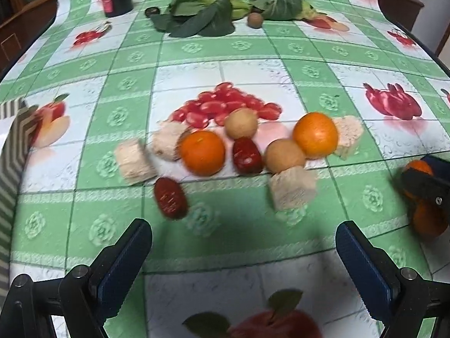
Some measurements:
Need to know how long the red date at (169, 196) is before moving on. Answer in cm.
2.8 cm

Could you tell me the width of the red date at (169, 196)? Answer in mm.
18 mm

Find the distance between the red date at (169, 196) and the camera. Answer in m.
0.136 m

